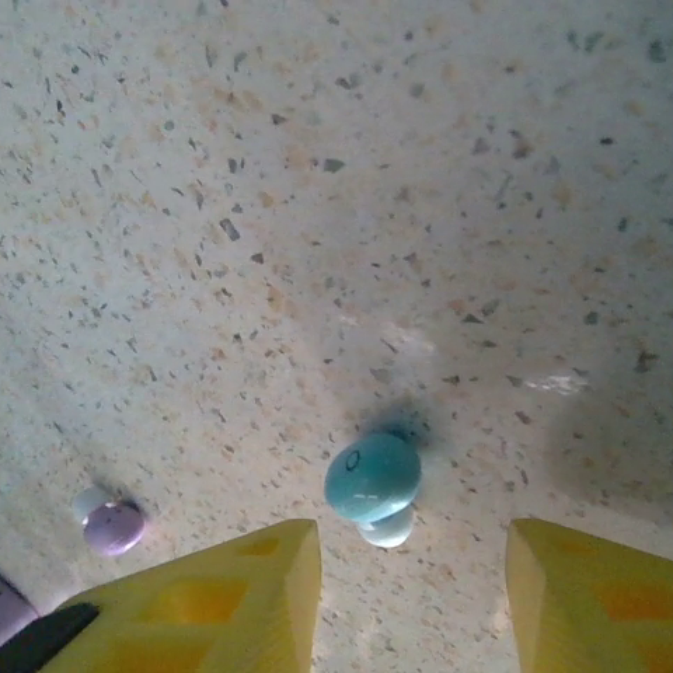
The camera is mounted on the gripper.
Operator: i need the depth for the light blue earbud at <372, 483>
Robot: That's 10 cm.
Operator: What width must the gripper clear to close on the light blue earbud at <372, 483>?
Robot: Roughly 2 cm.
